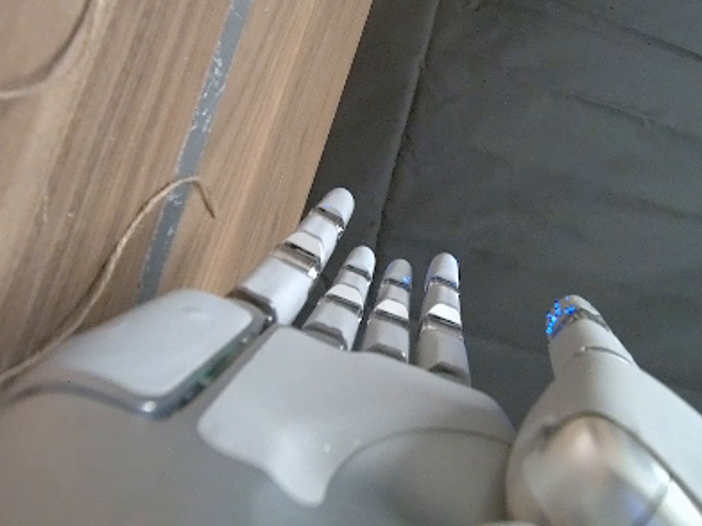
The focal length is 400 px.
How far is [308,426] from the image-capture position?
0.206 feet

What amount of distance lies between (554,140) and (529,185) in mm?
58

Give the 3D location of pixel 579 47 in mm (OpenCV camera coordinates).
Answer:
(276, -241, 442)

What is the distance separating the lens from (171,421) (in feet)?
0.197

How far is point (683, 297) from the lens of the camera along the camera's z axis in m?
0.446

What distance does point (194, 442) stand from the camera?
0.191 ft

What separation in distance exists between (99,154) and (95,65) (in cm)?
3.0

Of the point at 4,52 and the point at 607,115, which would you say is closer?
the point at 4,52

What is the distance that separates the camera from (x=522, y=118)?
453mm

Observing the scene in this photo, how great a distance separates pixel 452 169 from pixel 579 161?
15.8 centimetres

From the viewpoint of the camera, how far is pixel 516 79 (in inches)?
17.76

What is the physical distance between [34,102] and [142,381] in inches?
4.45

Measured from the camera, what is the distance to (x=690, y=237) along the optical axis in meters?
0.441

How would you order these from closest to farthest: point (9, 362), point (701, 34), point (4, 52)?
point (4, 52) < point (9, 362) < point (701, 34)

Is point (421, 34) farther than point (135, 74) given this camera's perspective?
Yes

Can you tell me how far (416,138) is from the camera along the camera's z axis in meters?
0.466

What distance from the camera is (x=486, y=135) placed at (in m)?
0.458

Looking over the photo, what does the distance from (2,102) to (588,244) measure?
0.511 meters

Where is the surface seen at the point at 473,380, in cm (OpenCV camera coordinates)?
(15.6, 13.6, 48.1)

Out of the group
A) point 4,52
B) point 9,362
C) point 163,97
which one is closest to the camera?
point 4,52

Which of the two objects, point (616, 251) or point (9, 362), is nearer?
point (9, 362)

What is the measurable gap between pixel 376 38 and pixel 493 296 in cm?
31.8

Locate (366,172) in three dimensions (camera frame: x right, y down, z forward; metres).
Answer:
(0.022, -0.099, 0.474)
